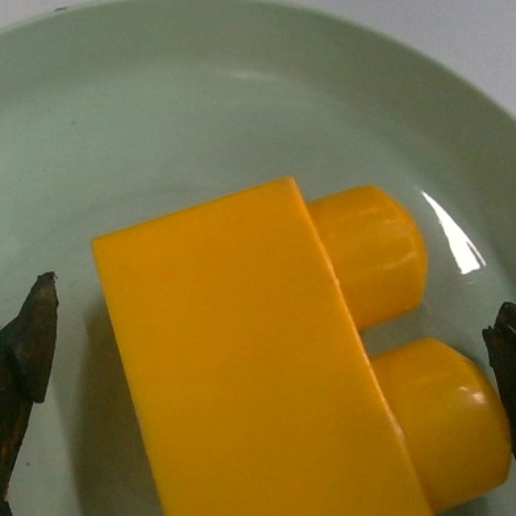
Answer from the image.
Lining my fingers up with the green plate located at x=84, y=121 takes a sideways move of 4.1cm to the left.
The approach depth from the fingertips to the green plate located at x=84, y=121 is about 4.7cm.
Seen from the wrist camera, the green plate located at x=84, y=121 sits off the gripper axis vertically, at 2.4cm up.
